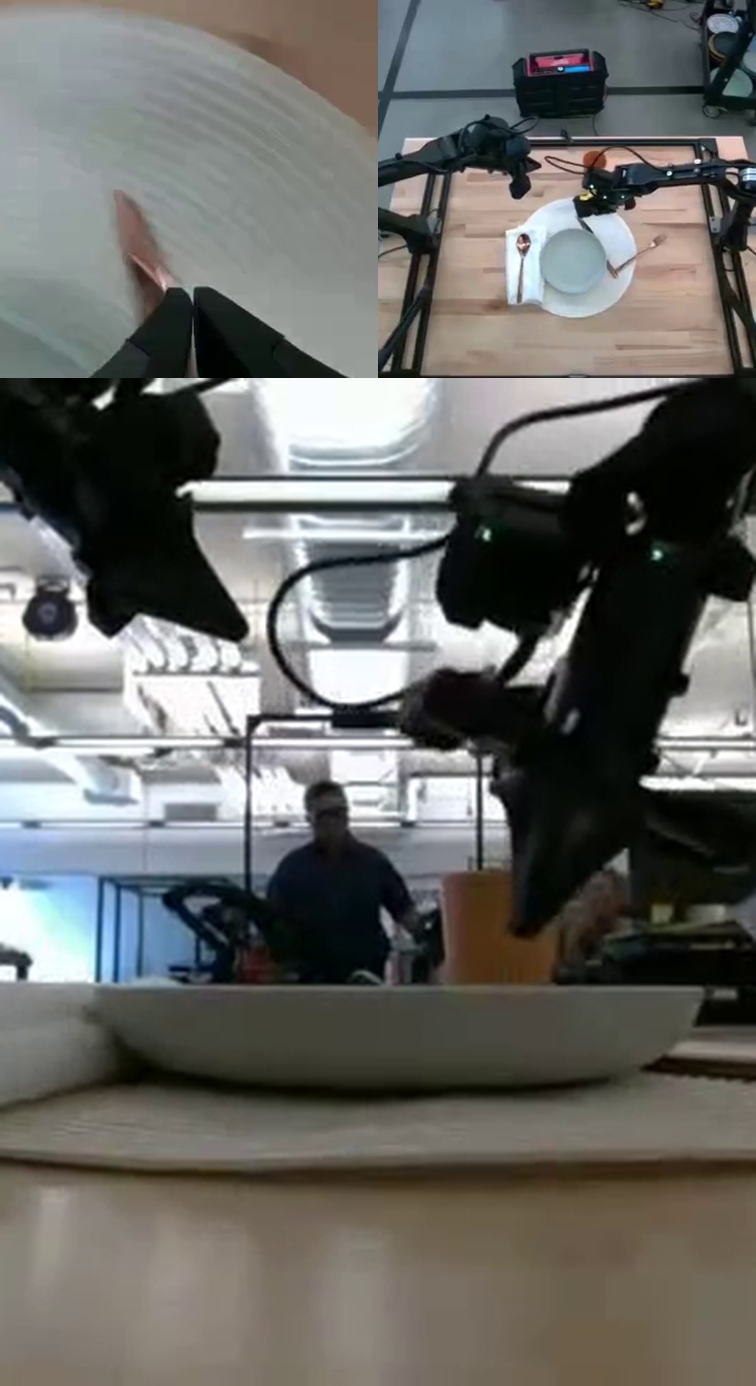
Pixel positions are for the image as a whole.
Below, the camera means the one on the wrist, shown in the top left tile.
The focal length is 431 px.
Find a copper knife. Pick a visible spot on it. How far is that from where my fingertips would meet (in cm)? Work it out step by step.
Where the fingertips would meet: at (205, 308), depth ~ 10.9 cm
Copper knife: at (137, 244), depth ~ 16.8 cm
Ahead = object depth - fingertip depth = 16.8 - 10.9 = 5.9 cm
Right of the fingertips ~ -2.1 cm
Down from the fingertips ~ -1.5 cm
Distance = sqrt(ahead**2 + right**2 + down**2) = sqrt(5.9**2 + (-2.1)**2 + (-1.5)**2) = 6.4 cm
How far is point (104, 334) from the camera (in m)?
0.181
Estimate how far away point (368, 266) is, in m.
0.141
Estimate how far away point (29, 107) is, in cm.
17.3
